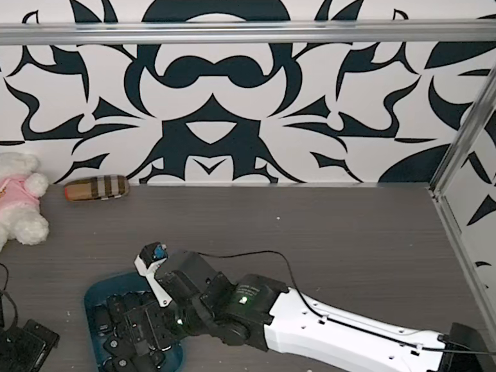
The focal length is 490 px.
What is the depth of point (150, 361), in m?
0.912
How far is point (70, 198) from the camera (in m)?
1.172
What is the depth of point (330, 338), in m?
0.527
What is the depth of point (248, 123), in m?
1.131
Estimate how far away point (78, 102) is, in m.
1.078
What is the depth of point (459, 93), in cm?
106.3
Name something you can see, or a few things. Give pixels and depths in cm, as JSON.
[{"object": "black car key", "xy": [134, 332], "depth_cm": 69.5}, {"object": "black car key", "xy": [148, 365], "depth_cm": 90.1}, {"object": "black car key right side", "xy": [163, 338], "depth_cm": 69.7}, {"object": "black car key", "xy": [122, 352], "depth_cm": 92.6}, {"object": "black car key box front", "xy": [117, 371], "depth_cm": 89.1}, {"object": "black car key", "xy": [103, 320], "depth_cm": 96.2}]
